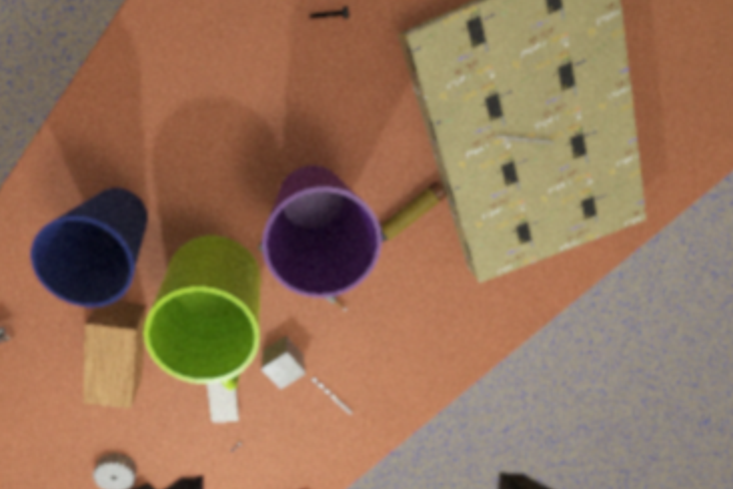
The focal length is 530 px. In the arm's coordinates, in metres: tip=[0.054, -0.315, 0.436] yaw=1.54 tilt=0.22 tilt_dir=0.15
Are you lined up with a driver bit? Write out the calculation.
Driver bit: at (523, 139)
Going straight down, the gripper lands at: (287, 112)
Gap right in the image ≈ 0.196 m
Gap up in the image ≈ -0.016 m
Image right, in the arm's axes = (cos(yaw), sin(yaw)) = (cos(1.54), sin(1.54)) = (0.031, 1.000)
Image up, in the arm's axes = (-sin(yaw), cos(yaw)) = (-1.000, 0.031)
Move = gap right × image right + gap up × image up = 0.196 × (0.031, 1.000) + (-0.016) × (-1.000, 0.031) = (0.022, 0.196) m
New position = tip + move = (0.054, -0.315) + (0.022, 0.196) = (0.076, -0.119) m
Length of the move = √(0.022² + 0.196²) = 0.197 m
Lined up (within 0.02 m)? 0.197 ≥ 0.02, so no
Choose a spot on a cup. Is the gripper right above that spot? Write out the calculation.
Cup: at (319, 235)
Going straight down, the gripper lands at: (287, 112)
Gap right in the image ≈ 0.028 m
Gap up in the image ≈ -0.106 m
Image right, in the arm's axes = (cos(yaw), sin(yaw)) = (cos(1.54), sin(1.54)) = (0.031, 1.000)
Image up, in the arm's axes = (-sin(yaw), cos(yaw)) = (-1.000, 0.031)
Move = gap right × image right + gap up × image up = 0.028 × (0.031, 1.000) + (-0.106) × (-1.000, 0.031) = (0.107, 0.025) m
New position = tip + move = (0.054, -0.315) + (0.107, 0.025) = (0.161, -0.290) m
Length of the move = √(0.107² + 0.025²) = 0.110 m
Lined up (within 0.02 m)? 0.110 ≥ 0.02, so no
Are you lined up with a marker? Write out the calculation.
Marker: at (411, 211)
Going straight down, the gripper lands at: (287, 112)
Gap right in the image ≈ 0.114 m
Gap up in the image ≈ -0.086 m
Image right, in the arm's axes = (cos(yaw), sin(yaw)) = (cos(1.54), sin(1.54)) = (0.031, 1.000)
Image up, in the arm's axes = (-sin(yaw), cos(yaw)) = (-1.000, 0.031)
Move = gap right × image right + gap up × image up = 0.114 × (0.031, 1.000) + (-0.086) × (-1.000, 0.031) = (0.090, 0.111) m
New position = tip + move = (0.054, -0.315) + (0.090, 0.111) = (0.144, -0.204) m
Length of the move = √(0.090² + 0.111²) = 0.143 m
Lined up (within 0.02 m)? 0.143 ≥ 0.02, so no
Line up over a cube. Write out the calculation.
Cube: at (283, 361)
Going straight down, the gripper lands at: (287, 112)
Gap right in the image ≈ -0.007 m
Gap up in the image ≈ -0.238 m
Image right, in the arm's axes = (cos(yaw), sin(yaw)) = (cos(1.54), sin(1.54)) = (0.031, 1.000)
Image up, in the arm's axes = (-sin(yaw), cos(yaw)) = (-1.000, 0.031)
Move = gap right × image right + gap up × image up = -0.007 × (0.031, 1.000) + (-0.238) × (-1.000, 0.031) = (0.238, -0.014) m
New position = tip + move = (0.054, -0.315) + (0.238, -0.014) = (0.292, -0.329) m
Length of the move = √(0.238² + (-0.014)²) = 0.238 m
Lined up before the move (within 0.02 m)? 0.238 ≥ 0.02, so no
